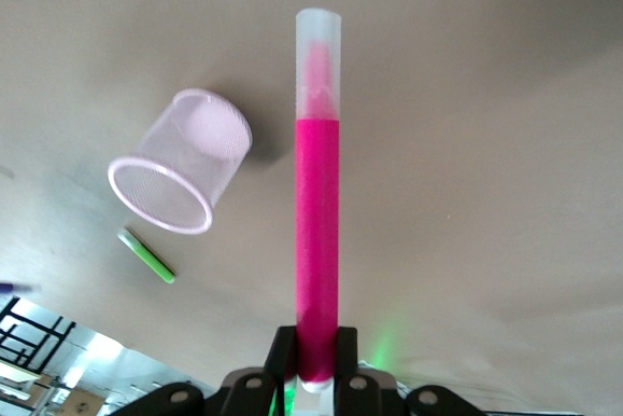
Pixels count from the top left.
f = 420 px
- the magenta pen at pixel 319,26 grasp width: 14 mm
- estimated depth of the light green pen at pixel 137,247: 638 mm
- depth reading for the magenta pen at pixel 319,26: 132 mm
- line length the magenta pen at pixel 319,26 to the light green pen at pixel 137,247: 609 mm
